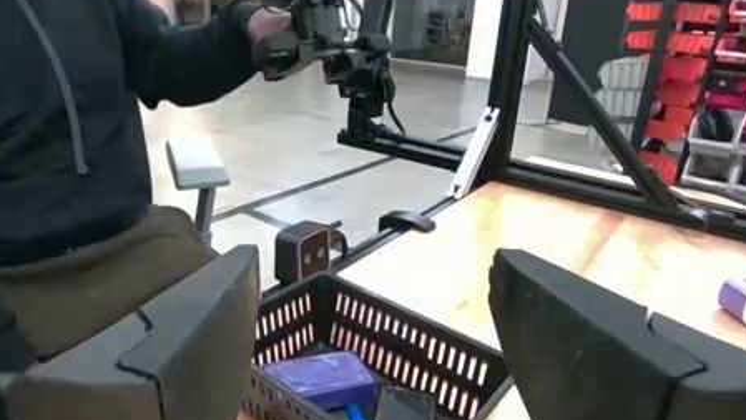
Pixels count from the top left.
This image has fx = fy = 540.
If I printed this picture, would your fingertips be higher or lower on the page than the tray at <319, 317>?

higher

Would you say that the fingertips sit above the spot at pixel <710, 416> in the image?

yes

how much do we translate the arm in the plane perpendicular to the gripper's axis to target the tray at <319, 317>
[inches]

left 0.4 inches and down 7.0 inches

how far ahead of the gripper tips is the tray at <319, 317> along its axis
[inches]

9.1 inches

